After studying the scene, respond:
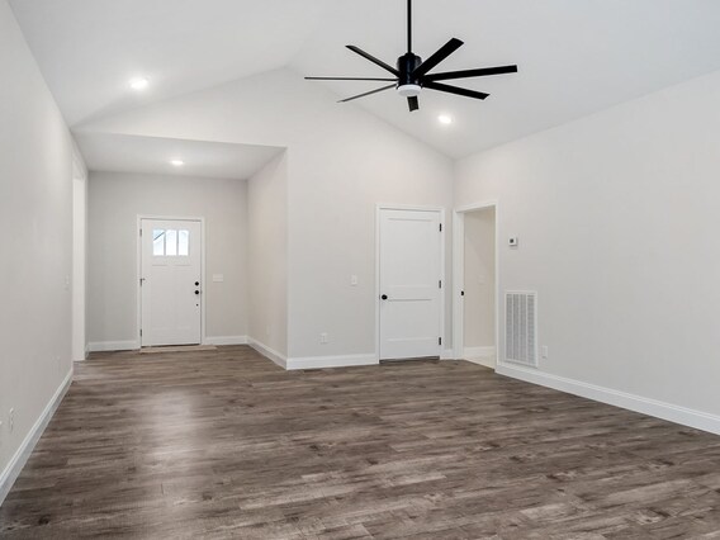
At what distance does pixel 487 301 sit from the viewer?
26.1ft

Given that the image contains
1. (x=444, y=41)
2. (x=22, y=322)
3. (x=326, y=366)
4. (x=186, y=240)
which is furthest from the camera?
(x=186, y=240)

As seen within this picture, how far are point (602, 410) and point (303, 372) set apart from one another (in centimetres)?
338

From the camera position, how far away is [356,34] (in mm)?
5625

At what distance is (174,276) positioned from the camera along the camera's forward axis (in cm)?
907

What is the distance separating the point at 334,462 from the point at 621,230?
10.9ft

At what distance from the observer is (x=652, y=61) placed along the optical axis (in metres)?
4.34

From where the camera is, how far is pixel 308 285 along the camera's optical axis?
22.9 feet

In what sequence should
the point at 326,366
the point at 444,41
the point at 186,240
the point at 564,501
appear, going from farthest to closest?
the point at 186,240, the point at 326,366, the point at 444,41, the point at 564,501

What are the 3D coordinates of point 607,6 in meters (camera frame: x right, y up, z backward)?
(1.78, 1.89, -3.99)

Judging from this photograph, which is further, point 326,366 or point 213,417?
point 326,366

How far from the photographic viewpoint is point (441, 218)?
7709 millimetres

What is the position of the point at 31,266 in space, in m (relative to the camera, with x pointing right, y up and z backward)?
(-2.21, 0.02, -3.76)

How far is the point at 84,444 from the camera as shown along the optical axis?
394 cm

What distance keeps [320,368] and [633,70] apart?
4642mm

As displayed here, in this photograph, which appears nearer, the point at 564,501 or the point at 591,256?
the point at 564,501

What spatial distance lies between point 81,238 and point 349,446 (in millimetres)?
5434

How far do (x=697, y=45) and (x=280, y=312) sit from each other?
524 cm

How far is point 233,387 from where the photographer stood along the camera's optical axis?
5.90 m

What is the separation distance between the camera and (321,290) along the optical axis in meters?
7.05

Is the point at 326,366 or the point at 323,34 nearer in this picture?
the point at 323,34

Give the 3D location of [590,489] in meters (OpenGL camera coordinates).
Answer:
(1.28, -1.22, -3.08)

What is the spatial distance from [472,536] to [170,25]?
4.15 m
